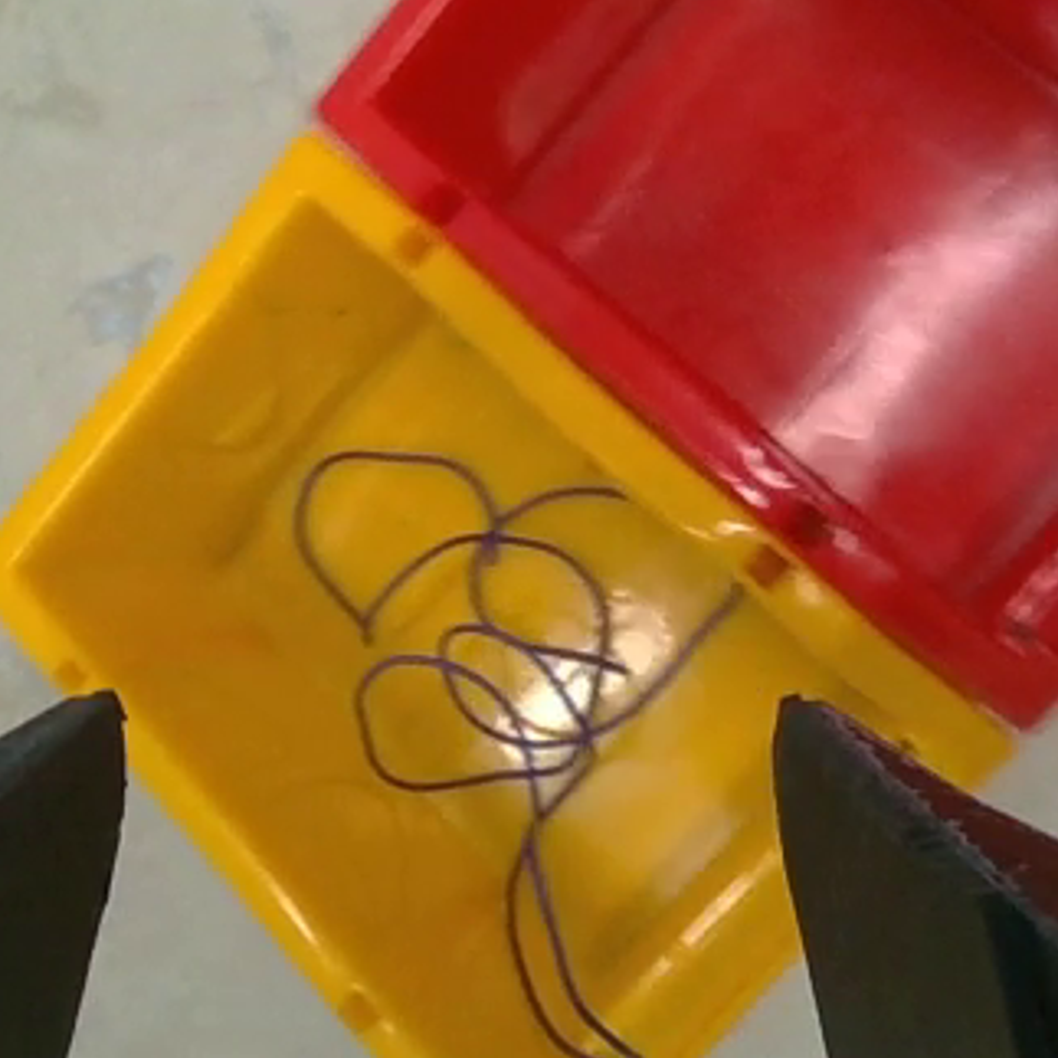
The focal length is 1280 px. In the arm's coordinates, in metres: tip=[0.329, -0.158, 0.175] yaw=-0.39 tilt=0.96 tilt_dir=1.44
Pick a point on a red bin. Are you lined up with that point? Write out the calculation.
Red bin: pixel (434, 83)
Where the gripper would land if lowered straight down: (700, 666)
Error right in the image ≈ -0.039 m
Error up in the image ≈ 0.117 m
Image right, in the arm's axes = (cos(yaw), sin(yaw)) = (cos(-0.39), sin(-0.39)) = (0.925, -0.380)
Image up, in the arm's axes = (-sin(yaw), cos(yaw)) = (0.380, 0.925)
Move = error right × image right + error up × image up = -0.039 × (0.925, -0.380) + 0.117 × (0.380, 0.925) = (0.008, 0.123) m
Goal = tip + move = (0.329, -0.158) + (0.008, 0.123) = (0.337, -0.035) m
Length of the move = √(0.008² + 0.123²) = 0.123 m
Lined up (within 0.02 m)? 0.123 ≥ 0.02, so no
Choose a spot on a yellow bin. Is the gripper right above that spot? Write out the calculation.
Yellow bin: pixel (106, 542)
Where the gripper would land if lowered straight down: (700, 666)
Error right in the image ≈ -0.119 m
Error up in the image ≈ 0.027 m
Image right, in the arm's axes = (cos(yaw), sin(yaw)) = (cos(-0.39), sin(-0.39)) = (0.925, -0.380)
Image up, in the arm's axes = (-sin(yaw), cos(yaw)) = (0.380, 0.925)
Move = error right × image right + error up × image up = -0.119 × (0.925, -0.380) + 0.027 × (0.380, 0.925) = (-0.100, 0.070) m
Goal = tip + move = (0.329, -0.158) + (-0.100, 0.070) = (0.229, -0.088) m
Length of the move = √((-0.100)² + 0.070²) = 0.122 m
Lined up (within 0.02 m)? 0.122 ≥ 0.02, so no
